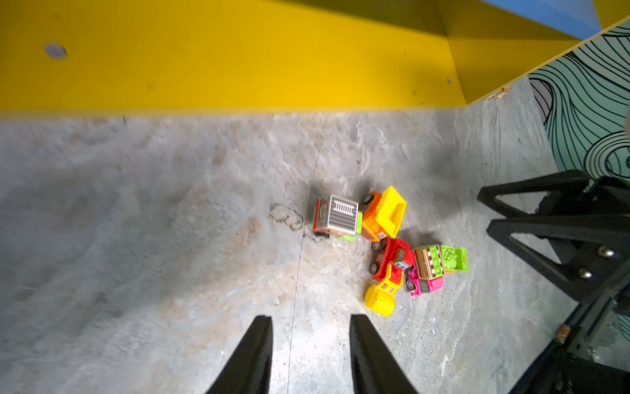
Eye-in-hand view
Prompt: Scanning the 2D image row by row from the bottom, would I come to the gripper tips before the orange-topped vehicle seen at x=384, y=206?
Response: Yes.

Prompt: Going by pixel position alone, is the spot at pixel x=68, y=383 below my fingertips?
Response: Yes.

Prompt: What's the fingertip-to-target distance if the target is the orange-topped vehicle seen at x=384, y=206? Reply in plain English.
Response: The orange-topped vehicle seen at x=384, y=206 is located 5.5 inches from the end effector's fingertips.

